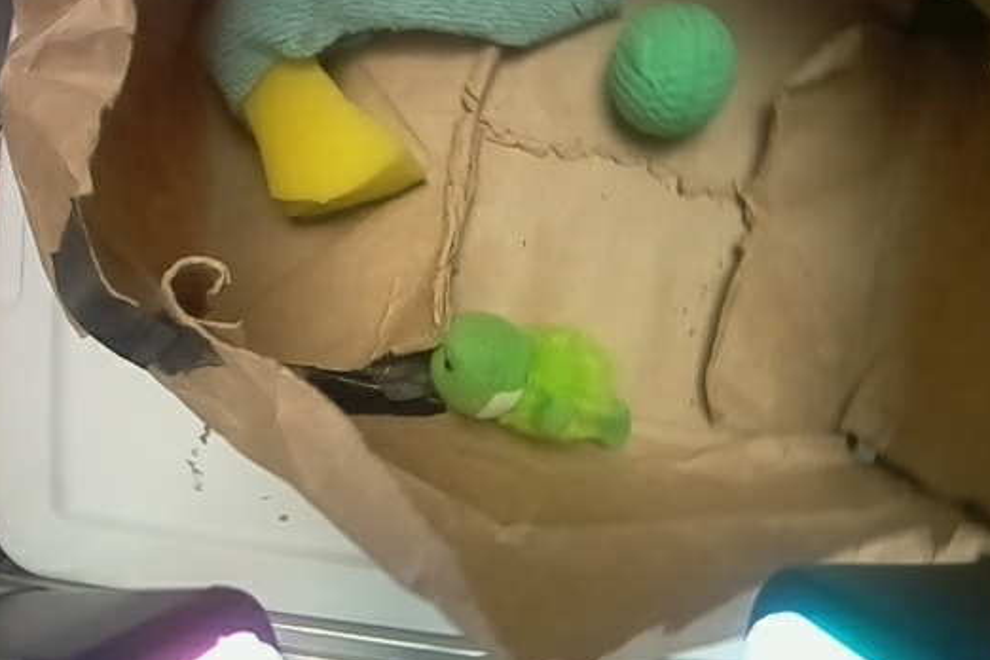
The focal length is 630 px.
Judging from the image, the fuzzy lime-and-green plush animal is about 6.4 centimetres long.
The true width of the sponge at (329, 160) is 4.8 centimetres.
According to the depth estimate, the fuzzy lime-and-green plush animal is 20.5 centimetres from the camera.
